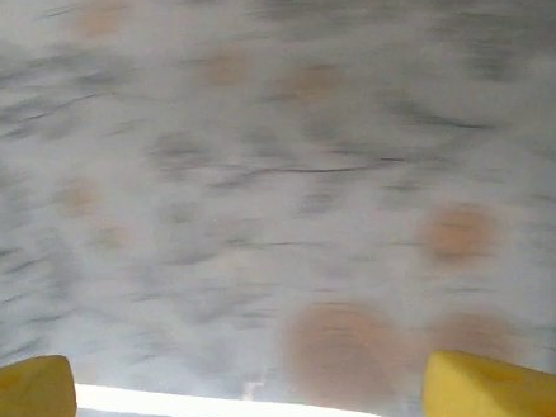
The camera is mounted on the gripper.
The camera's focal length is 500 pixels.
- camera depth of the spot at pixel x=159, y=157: 16.7 centimetres
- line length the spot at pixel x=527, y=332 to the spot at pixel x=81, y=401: 15.7 centimetres
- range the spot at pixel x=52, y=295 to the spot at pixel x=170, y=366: 5.1 centimetres
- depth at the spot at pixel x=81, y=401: 18.4 centimetres
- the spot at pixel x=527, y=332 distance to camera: 16.1 centimetres
